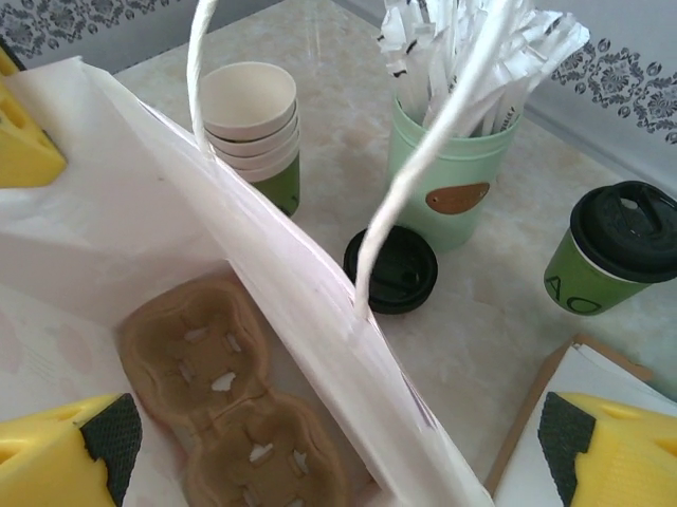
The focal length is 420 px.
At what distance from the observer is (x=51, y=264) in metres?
0.217

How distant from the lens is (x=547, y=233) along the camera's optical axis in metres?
0.454

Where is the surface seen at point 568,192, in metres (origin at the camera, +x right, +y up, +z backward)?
(0.269, 0.077, -0.484)

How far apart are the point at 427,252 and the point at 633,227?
16.6cm

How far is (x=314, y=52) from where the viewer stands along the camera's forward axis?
644mm

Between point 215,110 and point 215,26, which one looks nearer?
point 215,110

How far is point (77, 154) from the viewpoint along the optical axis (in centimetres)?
17.7

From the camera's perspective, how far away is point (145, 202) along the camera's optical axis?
0.216 meters

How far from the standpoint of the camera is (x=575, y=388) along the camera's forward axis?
31.8 cm

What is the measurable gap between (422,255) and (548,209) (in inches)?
7.02

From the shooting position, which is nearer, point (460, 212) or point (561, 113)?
point (460, 212)

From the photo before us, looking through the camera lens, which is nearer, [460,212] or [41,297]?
[41,297]

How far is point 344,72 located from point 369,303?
0.395 m

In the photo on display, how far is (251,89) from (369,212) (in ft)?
0.613

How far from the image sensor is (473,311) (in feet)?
1.338

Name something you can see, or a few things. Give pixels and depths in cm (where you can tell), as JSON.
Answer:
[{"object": "coffee", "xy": [614, 255], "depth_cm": 30.6}, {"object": "brown cup carrier", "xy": [234, 413]}]

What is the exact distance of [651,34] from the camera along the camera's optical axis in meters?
0.434

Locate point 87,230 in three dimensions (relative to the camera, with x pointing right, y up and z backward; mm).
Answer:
(-130, 14, -213)
